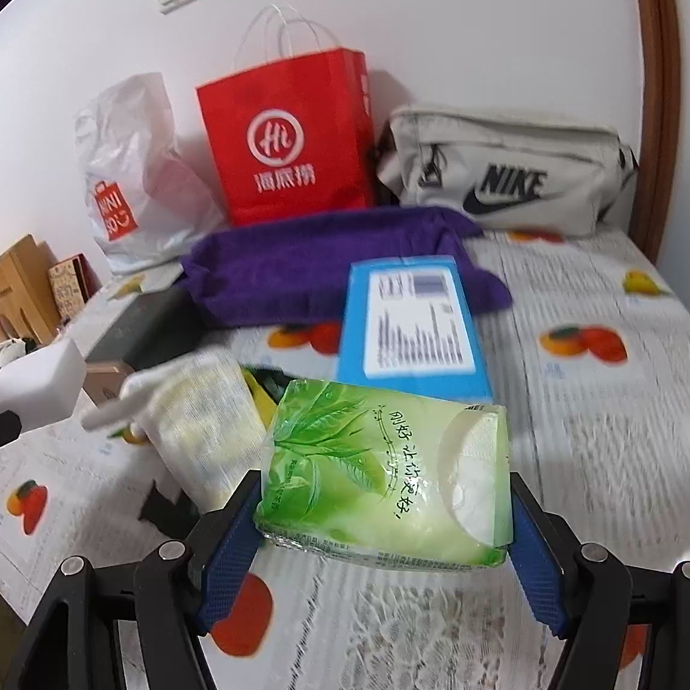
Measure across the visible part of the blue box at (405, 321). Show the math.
Actual size ≈ 9.0 cm
Opposite edges: (345, 313), (475, 331)
Apparent size = √((475 − 345)² + (331 − 313)²) = 131 px
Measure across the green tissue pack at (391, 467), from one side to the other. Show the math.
Actual size ≈ 5.3 cm
Opposite edges: (377, 565), (402, 392)
Apparent size = √((402 − 377)² + (565 − 392)²) = 175 px
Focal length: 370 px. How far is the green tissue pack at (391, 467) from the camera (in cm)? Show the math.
Distance from the camera = focal length × actual size / apparent size = 370 × 5.3 / 175 = 11.2 cm
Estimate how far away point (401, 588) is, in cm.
17.5
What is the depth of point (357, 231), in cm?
47.8
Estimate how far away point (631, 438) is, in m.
0.221
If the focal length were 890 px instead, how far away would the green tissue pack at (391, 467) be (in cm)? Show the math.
Distance from the camera = focal length × actual size / apparent size = 890 × 5.3 / 175 = 27.0 cm
